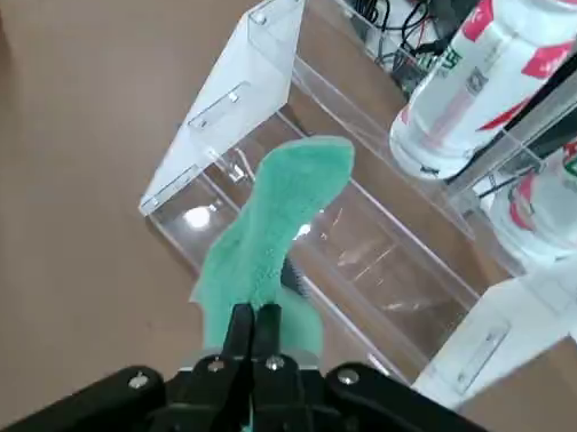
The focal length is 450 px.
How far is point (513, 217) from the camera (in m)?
0.312
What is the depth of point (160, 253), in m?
0.500
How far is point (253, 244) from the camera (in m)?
0.168
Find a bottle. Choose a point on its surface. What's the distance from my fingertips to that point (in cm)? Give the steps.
Where the fingertips would meet: pixel (260, 323), depth: about 15.6 cm
Bottle: pixel (513, 41), depth: about 22.2 cm
Forward = object depth - fingertip depth = 22.2 - 15.6 = 6.6 cm
Right of the fingertips: about 12.4 cm
Down from the fingertips: about -11.9 cm
Straight-line distance = sqrt(forward^2 + right^2 + down^2) = sqrt(6.6^2 + 12.4^2 + (-11.9)^2) = 18.4 cm
